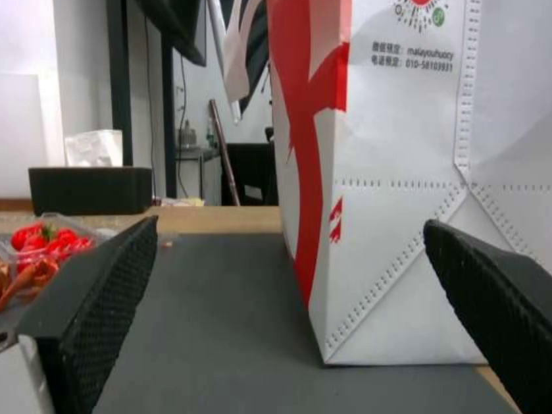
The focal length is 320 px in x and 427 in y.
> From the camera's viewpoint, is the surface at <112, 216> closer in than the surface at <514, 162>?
no
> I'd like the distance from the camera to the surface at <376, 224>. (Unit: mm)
~201 millimetres
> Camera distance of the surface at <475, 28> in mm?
~195 millimetres
